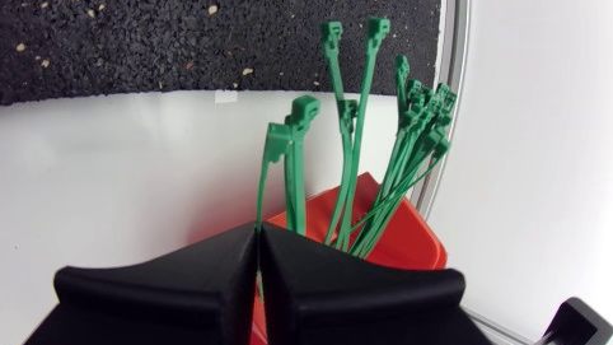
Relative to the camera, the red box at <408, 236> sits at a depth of 199 mm.
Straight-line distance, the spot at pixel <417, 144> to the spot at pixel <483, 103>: 365 mm.
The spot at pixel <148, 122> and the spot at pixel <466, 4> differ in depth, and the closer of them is the spot at pixel <148, 122>.
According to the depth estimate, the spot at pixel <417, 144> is 164 mm from the camera.
